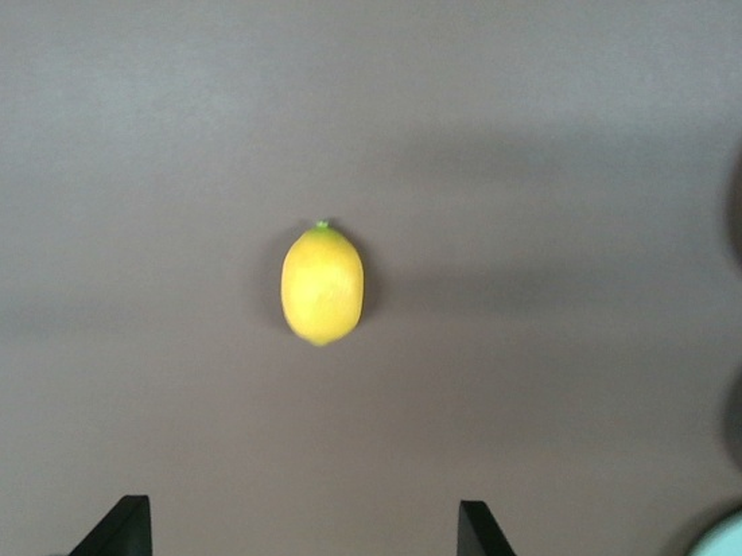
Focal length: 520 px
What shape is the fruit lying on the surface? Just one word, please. Oval
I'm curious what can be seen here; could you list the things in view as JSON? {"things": ["yellow lemon", "grey surface", "two dark gripper fingers", "pale teal object with a dark rim at the bottom right corner", "dark rounded shapes at the right edge"]}
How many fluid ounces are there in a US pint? There are 16 US fluid ounces in a US pint.
How wide does the hand have to open to take the lemon at 322,284 (mm)? Answer in JSON. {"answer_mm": 62}
Tell me the actual length of the lemon at 322,284. In mm, please. Answer in JSON. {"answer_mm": 94}
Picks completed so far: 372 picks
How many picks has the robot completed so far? The robot has completed 372 picks so far.
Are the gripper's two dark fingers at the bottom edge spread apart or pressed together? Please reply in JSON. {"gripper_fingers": "spread apart"}
